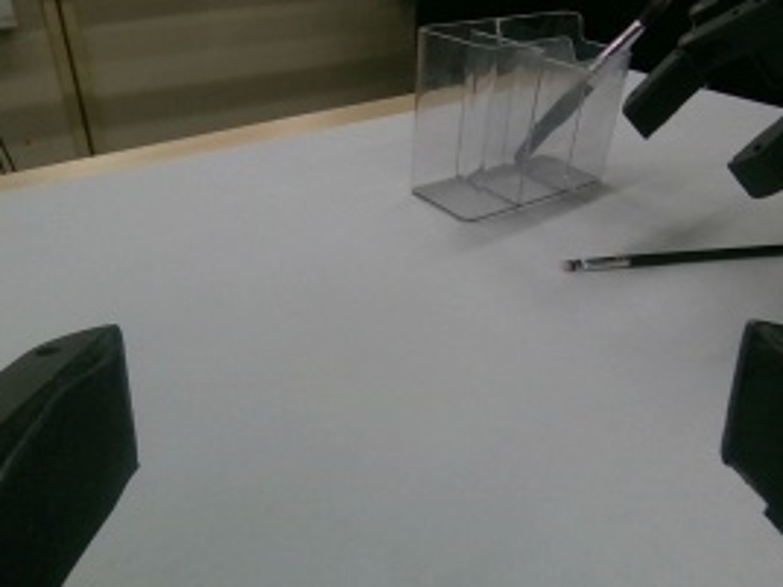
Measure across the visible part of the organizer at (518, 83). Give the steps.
Physical span ≈ 12.3 cm
Edge pixels: (520, 16), (520, 205)
Apparent span = 205 - 16 = 189 px
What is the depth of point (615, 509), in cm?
20.7
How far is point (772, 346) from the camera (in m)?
0.083
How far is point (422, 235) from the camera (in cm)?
36.4
